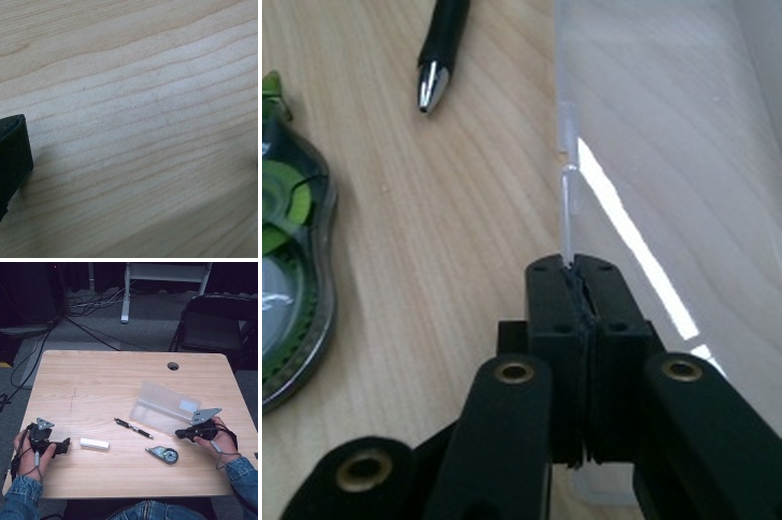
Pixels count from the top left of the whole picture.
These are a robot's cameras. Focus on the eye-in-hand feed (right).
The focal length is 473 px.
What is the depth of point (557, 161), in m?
0.140
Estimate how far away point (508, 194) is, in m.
0.135
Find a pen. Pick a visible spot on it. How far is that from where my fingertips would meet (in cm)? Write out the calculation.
Where the fingertips would meet: pixel (565, 287), depth ~ 11.2 cm
Pen: pixel (443, 51), depth ~ 14.8 cm
Forward = object depth - fingertip depth = 14.8 - 11.2 = 3.6 cm
Right of the fingertips ~ -3.5 cm
Down from the fingertips ~ -7.2 cm
Total distance = sqrt(forward**2 + right**2 + down**2) = sqrt(3.6**2 + (-3.5)**2 + (-7.2)**2) = 8.8 cm
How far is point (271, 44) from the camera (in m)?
0.165
